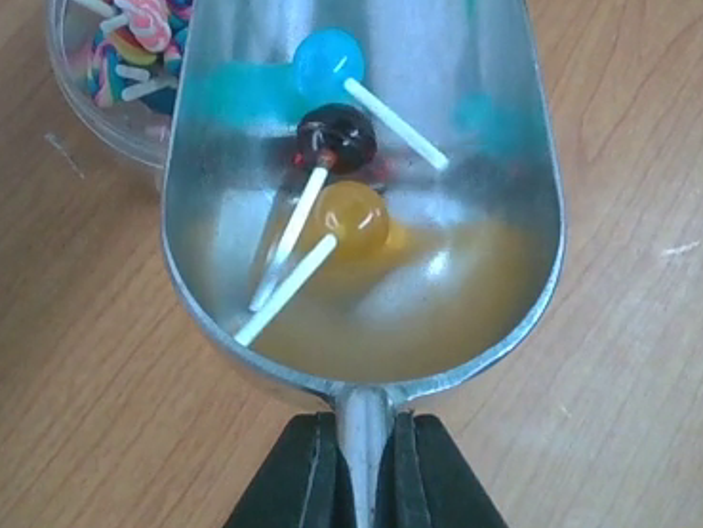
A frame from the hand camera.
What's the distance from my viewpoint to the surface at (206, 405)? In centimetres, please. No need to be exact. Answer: 24
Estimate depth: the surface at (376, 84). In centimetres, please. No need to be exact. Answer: 14
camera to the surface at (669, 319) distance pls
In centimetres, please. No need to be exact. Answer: 27
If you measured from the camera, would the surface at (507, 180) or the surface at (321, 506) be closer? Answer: surface at (321, 506)
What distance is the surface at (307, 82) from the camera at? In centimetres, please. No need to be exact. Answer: 14
